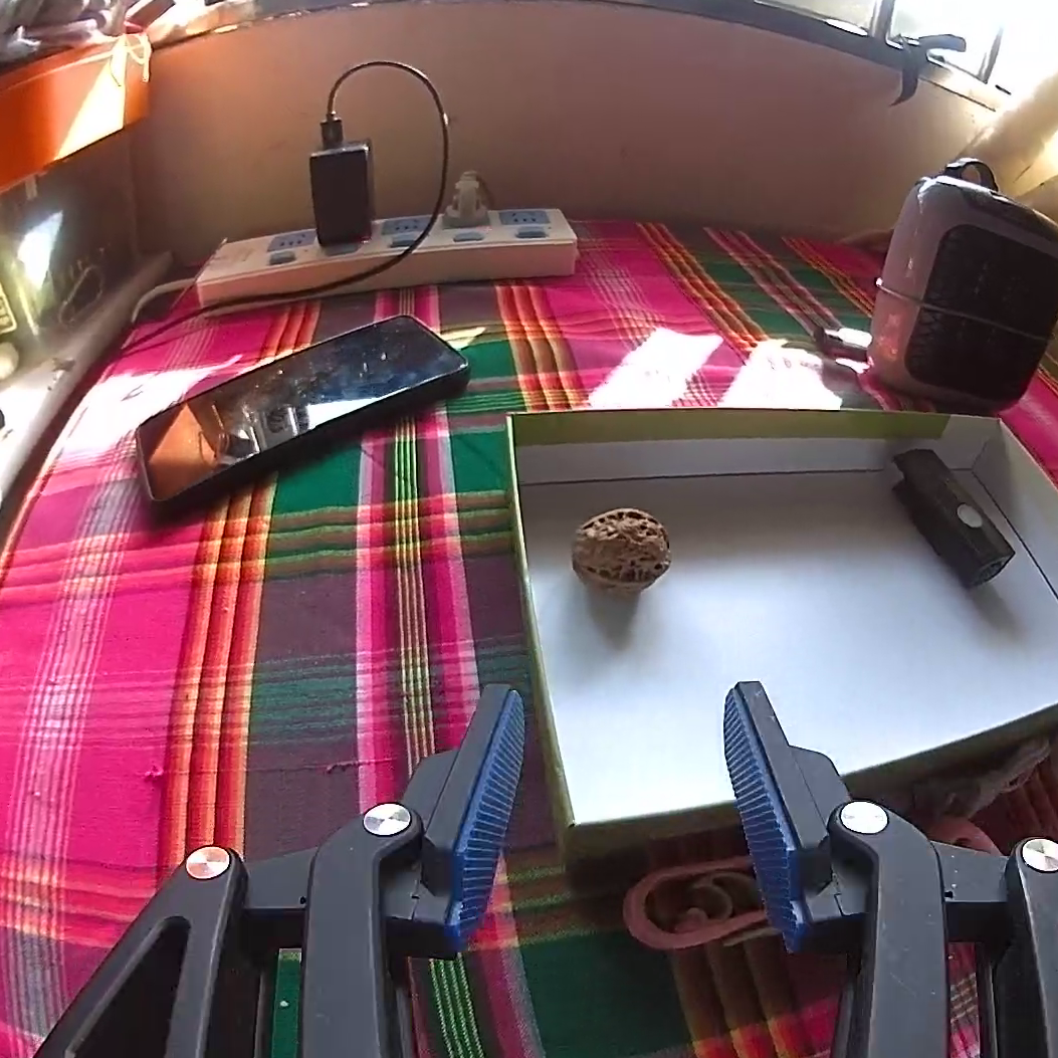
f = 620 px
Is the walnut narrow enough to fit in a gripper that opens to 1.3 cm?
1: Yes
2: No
2
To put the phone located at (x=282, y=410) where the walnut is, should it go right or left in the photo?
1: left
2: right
2
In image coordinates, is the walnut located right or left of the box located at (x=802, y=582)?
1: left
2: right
1
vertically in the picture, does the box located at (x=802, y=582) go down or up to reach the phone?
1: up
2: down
1
